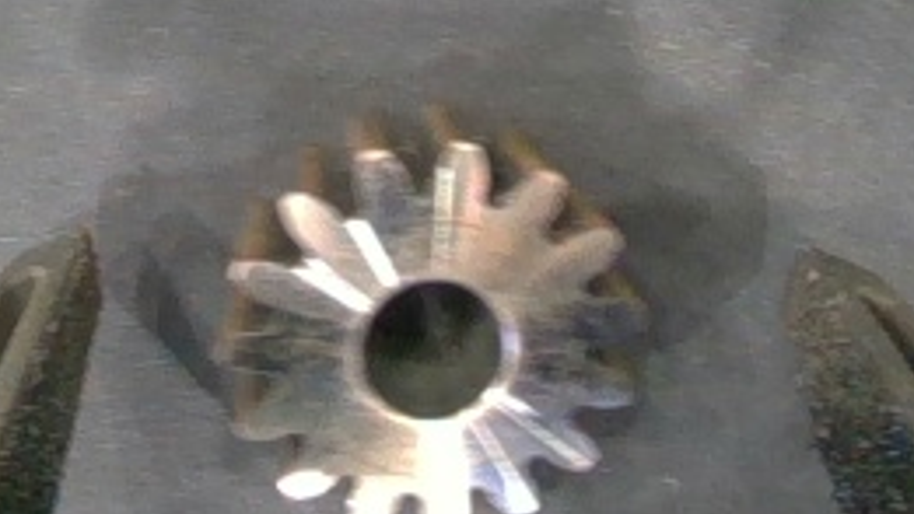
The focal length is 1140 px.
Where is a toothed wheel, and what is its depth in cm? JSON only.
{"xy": [421, 340], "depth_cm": 11.9}
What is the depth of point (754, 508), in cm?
15.3
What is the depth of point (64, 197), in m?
0.14
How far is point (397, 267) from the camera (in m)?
0.12
